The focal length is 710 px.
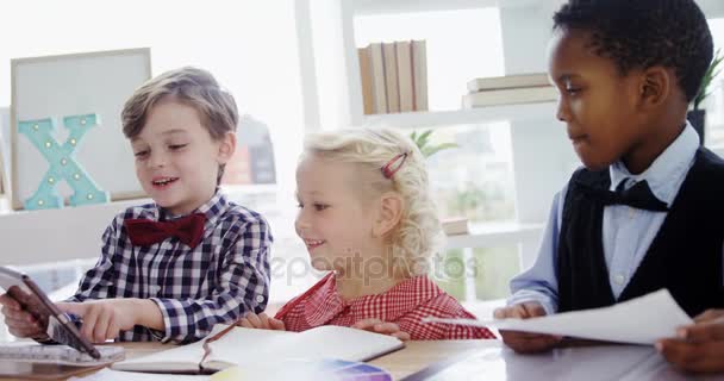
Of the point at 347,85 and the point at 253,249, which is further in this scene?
the point at 347,85

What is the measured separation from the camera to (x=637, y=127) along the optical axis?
1.08 m

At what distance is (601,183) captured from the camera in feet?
4.10

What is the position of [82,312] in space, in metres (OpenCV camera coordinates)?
(-0.47, 0.21, 1.21)

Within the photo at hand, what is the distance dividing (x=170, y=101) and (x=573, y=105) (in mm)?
954

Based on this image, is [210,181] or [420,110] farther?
[420,110]

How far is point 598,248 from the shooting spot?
118 cm

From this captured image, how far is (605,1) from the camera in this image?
1099 mm

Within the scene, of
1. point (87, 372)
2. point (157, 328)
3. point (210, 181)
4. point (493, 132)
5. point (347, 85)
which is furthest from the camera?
point (493, 132)

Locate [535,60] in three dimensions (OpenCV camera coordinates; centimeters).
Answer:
(65, -49, 268)

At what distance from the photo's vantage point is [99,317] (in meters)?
1.21

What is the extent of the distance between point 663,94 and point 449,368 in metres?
0.54

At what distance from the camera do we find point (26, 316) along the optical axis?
1.23 m

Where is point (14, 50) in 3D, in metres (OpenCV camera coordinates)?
(-1.42, -0.57, 2.91)

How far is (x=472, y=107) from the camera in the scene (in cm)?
243

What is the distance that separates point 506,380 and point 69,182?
6.71 feet

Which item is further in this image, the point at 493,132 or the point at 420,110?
the point at 493,132

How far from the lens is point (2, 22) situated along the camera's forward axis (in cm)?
291

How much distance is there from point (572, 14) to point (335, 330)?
613 millimetres

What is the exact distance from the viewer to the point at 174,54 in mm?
2922

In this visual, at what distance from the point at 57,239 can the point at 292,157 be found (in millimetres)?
926

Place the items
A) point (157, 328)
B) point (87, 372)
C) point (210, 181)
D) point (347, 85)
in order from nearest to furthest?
point (87, 372) → point (157, 328) → point (210, 181) → point (347, 85)

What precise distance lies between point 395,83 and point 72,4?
1445 mm
